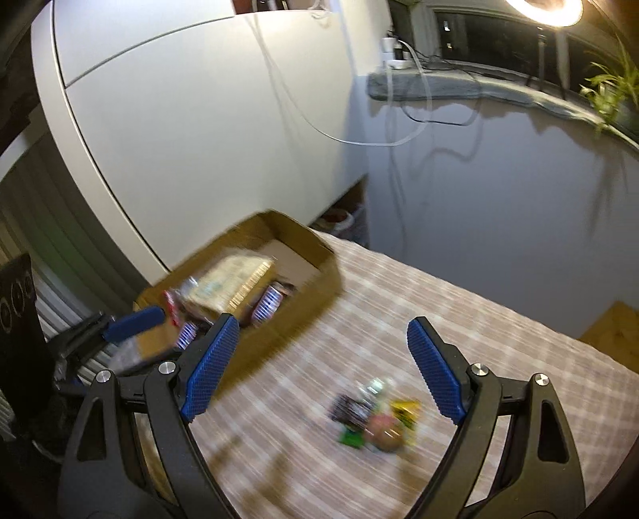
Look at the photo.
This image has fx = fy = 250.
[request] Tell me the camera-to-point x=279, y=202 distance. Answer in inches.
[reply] 20.9 in.
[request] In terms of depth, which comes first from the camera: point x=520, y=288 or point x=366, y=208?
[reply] Point x=520, y=288.
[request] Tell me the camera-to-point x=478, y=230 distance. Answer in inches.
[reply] 24.0 in.
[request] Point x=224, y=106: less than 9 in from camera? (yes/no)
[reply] No.
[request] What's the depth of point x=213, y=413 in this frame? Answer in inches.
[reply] 8.5 in.
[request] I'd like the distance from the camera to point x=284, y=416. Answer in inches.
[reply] 8.2 in.
